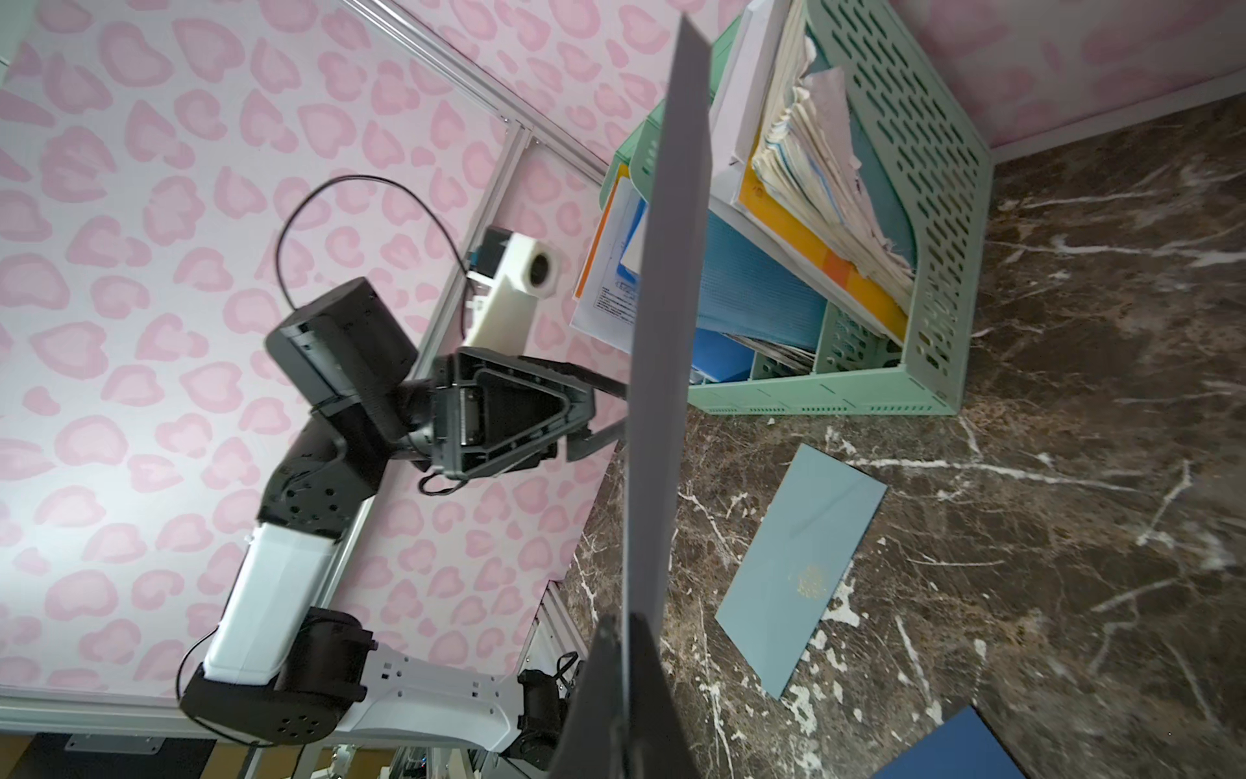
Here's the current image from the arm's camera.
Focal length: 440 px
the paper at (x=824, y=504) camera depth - 0.454 metres
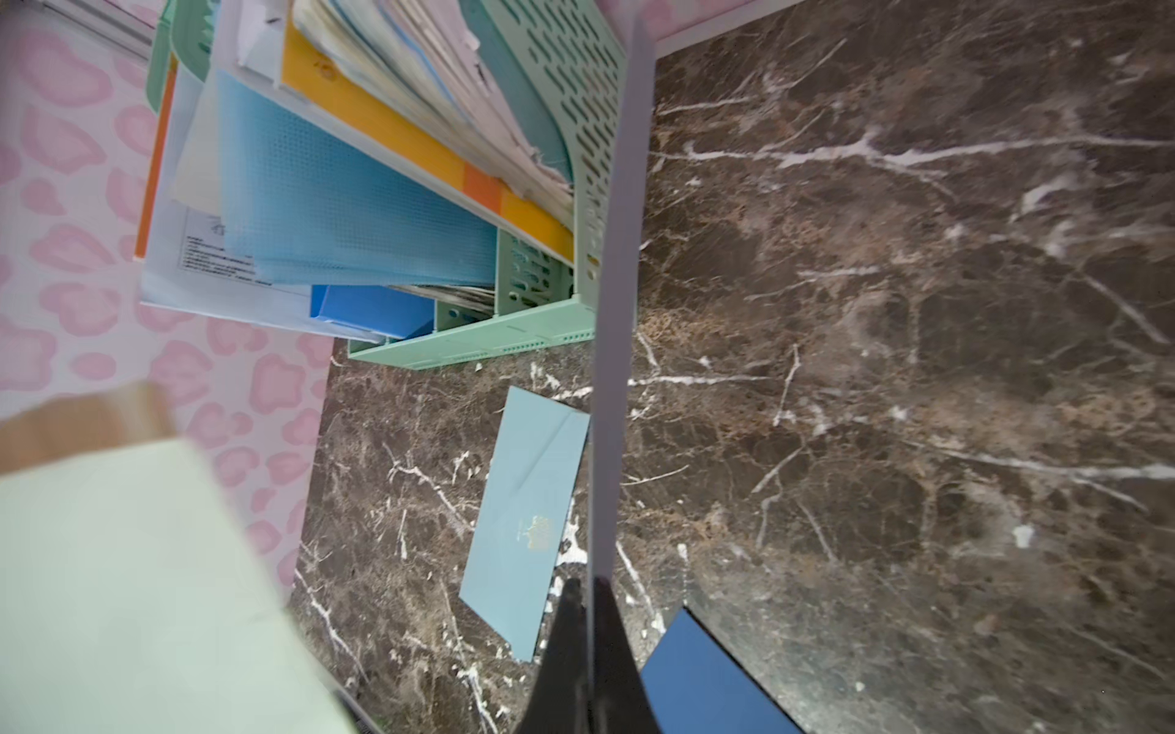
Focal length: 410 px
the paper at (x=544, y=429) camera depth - 0.406 metres
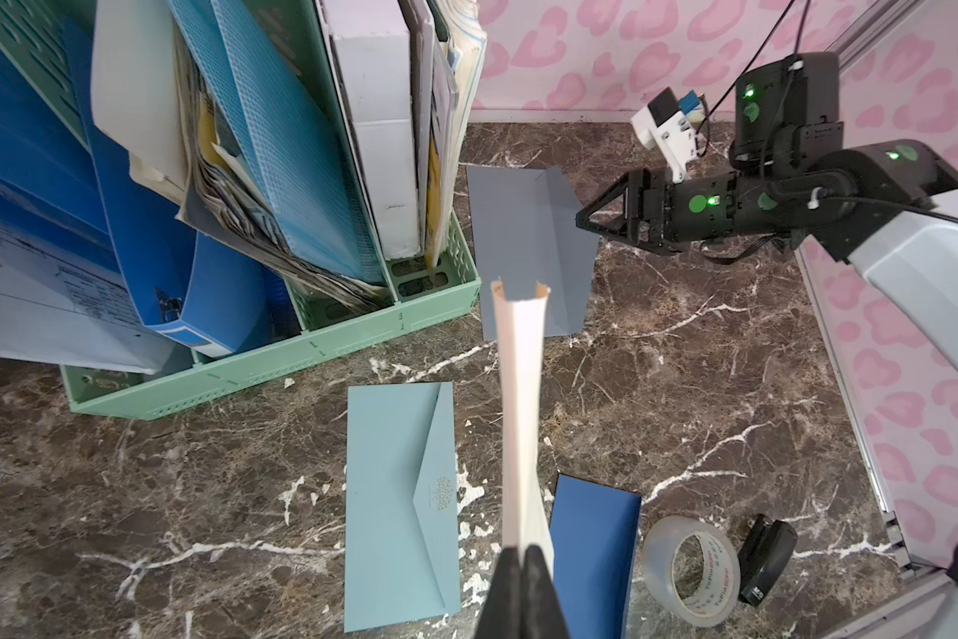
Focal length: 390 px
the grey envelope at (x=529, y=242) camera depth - 0.503 metres
